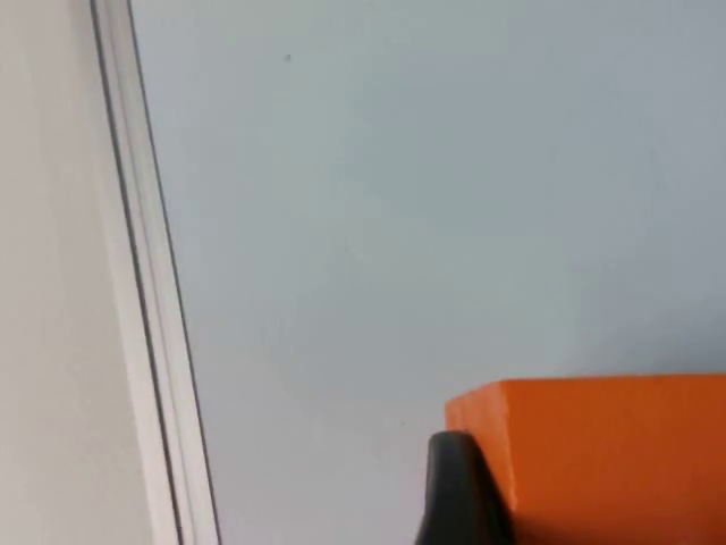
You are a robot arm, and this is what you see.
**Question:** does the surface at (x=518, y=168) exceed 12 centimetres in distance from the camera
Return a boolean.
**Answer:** true

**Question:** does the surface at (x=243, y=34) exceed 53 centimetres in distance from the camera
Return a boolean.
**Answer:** false

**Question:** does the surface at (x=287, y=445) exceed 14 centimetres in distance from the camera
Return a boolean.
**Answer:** true

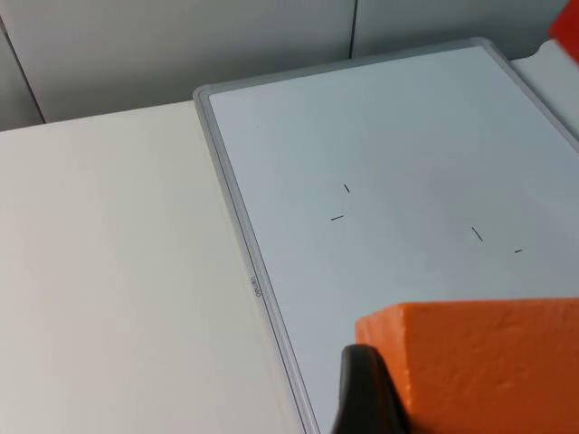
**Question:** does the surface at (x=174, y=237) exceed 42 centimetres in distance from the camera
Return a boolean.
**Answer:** true

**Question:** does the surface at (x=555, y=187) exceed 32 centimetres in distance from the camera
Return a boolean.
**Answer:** true

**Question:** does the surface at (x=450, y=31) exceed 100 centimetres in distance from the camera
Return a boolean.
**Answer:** false

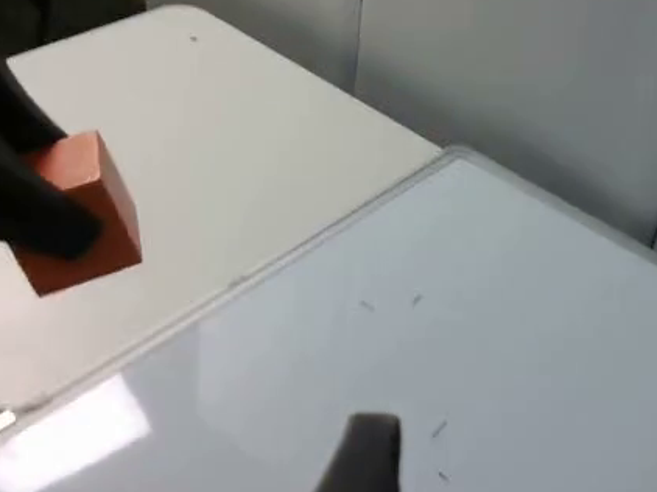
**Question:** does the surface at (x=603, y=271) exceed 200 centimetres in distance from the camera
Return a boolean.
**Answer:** false

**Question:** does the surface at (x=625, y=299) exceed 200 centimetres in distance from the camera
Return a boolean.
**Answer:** false

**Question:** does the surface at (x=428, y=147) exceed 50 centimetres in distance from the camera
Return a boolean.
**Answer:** true

